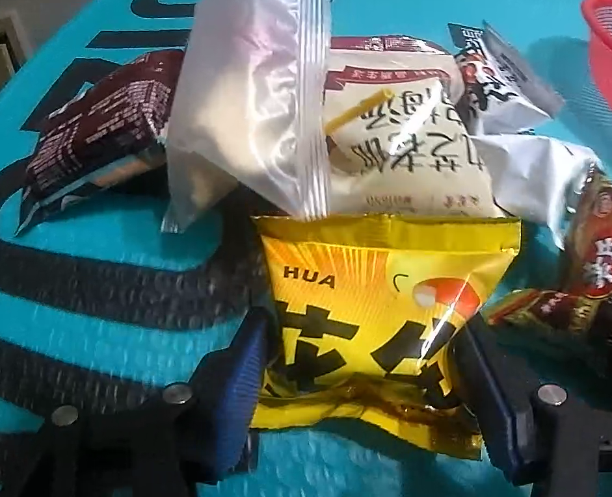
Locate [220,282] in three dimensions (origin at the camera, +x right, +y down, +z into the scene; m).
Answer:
(-0.032, 0.013, 0.144)

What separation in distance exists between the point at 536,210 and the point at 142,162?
14.5cm

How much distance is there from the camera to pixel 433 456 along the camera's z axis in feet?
0.362

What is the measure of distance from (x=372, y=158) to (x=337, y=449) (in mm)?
92

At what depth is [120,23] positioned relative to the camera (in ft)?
0.817

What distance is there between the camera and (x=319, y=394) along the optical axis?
10.3 cm

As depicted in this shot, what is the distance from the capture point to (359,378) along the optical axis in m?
0.094

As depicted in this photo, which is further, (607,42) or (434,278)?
(607,42)

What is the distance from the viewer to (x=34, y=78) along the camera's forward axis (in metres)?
0.213

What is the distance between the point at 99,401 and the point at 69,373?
0.017m

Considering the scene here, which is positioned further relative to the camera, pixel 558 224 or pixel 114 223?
pixel 114 223

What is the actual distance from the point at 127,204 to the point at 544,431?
168 mm

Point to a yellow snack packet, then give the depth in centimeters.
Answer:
[382, 295], 9.7 centimeters

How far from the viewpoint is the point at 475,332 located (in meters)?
0.097

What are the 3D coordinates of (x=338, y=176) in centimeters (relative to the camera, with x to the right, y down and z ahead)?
(1.0, -2.3, 12.6)

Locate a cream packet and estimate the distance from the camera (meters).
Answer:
(408, 139), 0.118 meters

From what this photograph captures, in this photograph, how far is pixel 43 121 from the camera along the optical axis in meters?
0.191

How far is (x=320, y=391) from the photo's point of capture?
102 mm

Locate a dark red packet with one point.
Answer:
(96, 126)

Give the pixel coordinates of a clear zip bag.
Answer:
(246, 87)

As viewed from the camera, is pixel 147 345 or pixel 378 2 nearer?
pixel 147 345
